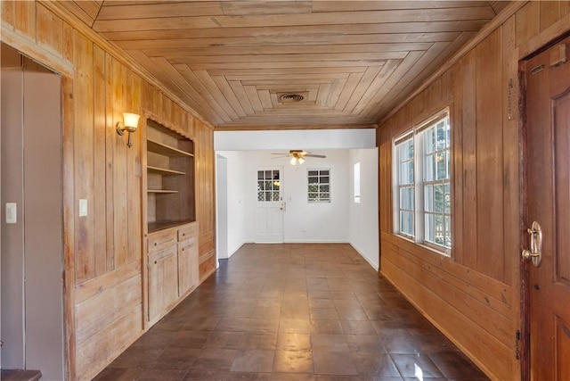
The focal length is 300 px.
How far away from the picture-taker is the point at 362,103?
3.88 m

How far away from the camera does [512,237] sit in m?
1.84

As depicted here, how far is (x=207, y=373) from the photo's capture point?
218 cm

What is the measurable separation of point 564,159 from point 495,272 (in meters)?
0.87

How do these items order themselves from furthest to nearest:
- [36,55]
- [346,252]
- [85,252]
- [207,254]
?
[346,252]
[207,254]
[85,252]
[36,55]

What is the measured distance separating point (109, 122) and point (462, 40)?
2.77 m

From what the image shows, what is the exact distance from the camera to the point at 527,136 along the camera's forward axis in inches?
68.6

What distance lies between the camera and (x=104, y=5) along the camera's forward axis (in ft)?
6.03

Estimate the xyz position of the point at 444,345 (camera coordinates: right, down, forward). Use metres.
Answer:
(1.34, 1.30, 2.52)

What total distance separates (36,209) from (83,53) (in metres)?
1.09

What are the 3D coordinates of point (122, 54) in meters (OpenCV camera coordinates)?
(-1.32, -1.10, 2.43)

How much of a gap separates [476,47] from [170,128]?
120 inches

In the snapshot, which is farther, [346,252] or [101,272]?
[346,252]

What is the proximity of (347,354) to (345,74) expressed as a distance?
2487 millimetres

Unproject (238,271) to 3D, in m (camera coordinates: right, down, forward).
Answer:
(-0.79, 1.37, 5.08)

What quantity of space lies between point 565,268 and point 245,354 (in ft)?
7.10

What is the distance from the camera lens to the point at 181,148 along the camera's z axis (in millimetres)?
4242

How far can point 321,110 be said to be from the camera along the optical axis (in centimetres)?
416

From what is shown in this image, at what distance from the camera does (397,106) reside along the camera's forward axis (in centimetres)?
389

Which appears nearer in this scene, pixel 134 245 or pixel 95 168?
pixel 95 168

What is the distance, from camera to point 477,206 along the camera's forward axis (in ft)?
7.24

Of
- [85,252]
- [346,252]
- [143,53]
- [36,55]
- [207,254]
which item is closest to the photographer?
[36,55]

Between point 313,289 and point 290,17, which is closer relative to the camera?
point 290,17
